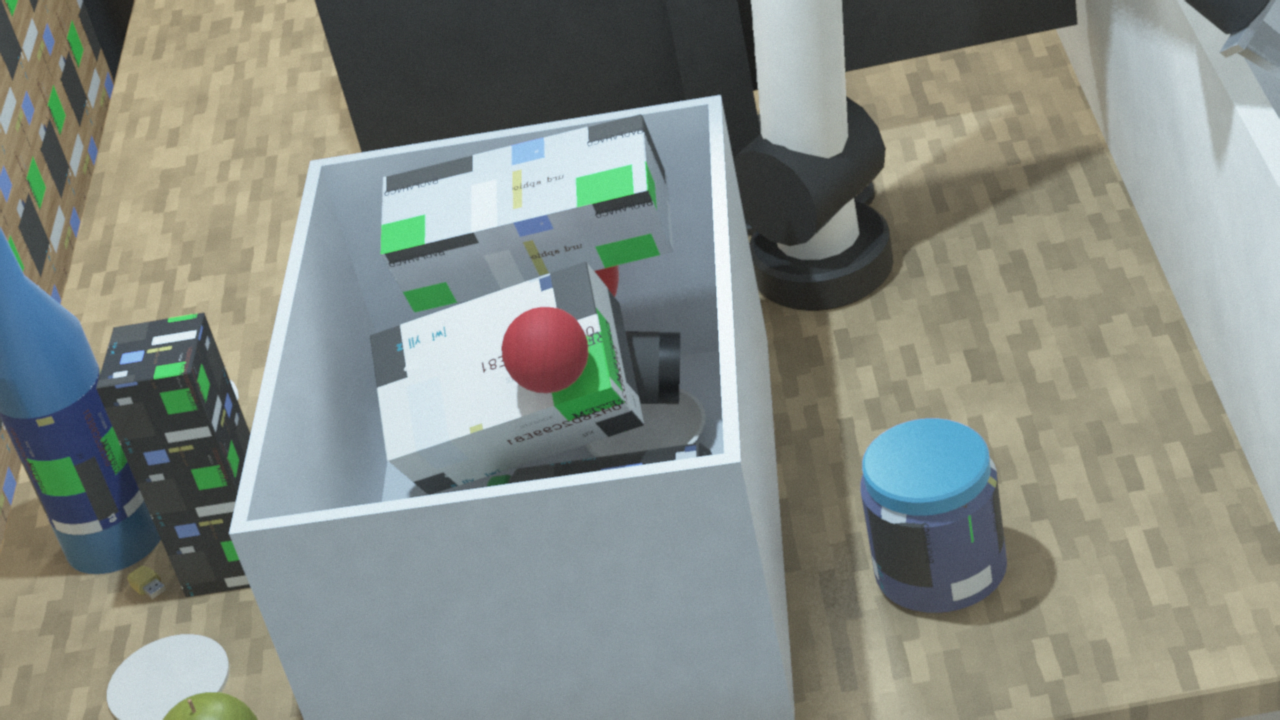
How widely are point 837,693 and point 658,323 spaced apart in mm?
385

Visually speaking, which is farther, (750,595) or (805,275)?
(805,275)

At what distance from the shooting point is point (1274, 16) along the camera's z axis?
361.3 centimetres

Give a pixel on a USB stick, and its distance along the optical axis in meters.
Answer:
(146, 582), 1.602 meters

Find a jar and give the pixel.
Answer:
(933,515)

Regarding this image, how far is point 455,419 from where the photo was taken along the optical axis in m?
1.485

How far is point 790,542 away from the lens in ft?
4.997

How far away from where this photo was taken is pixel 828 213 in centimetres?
167.1

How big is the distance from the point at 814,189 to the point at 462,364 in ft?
1.041

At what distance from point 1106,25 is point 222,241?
783mm

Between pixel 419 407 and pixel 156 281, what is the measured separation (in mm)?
522

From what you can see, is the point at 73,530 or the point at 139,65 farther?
the point at 139,65

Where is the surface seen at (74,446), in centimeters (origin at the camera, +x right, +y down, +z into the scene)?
(-39.7, 6.1, 156.4)

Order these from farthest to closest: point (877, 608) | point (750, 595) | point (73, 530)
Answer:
point (73, 530)
point (877, 608)
point (750, 595)

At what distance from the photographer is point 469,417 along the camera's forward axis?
1482 millimetres

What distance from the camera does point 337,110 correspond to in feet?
6.922

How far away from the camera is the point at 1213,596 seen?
4.630ft

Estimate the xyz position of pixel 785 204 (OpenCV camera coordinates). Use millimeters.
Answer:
(109, -117, 1672)

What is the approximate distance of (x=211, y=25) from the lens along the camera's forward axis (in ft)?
7.541
